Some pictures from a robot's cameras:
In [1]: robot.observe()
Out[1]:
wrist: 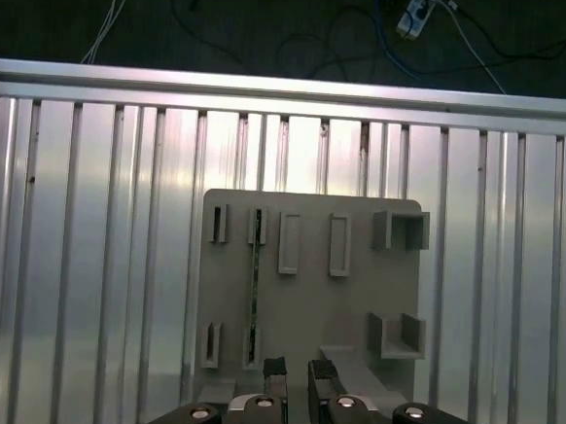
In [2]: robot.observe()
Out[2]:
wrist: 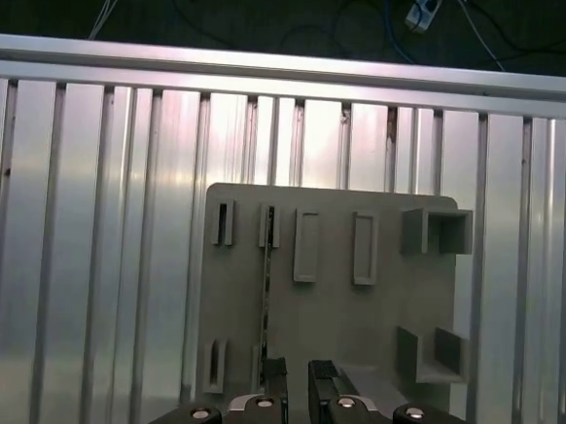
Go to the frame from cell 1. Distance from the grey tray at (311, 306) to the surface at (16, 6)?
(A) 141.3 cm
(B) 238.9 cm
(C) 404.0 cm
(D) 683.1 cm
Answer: (A)
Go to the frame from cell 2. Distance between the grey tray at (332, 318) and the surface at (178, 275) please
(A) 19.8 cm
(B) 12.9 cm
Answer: (B)
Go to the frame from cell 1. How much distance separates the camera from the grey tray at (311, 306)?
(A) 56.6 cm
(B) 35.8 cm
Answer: (B)
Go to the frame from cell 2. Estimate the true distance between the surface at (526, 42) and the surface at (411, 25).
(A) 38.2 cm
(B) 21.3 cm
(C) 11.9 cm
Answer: (A)
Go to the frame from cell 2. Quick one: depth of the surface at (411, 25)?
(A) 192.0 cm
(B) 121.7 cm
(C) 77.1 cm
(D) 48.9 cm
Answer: (B)
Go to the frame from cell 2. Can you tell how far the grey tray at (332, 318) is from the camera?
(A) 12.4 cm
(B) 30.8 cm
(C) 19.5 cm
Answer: (B)
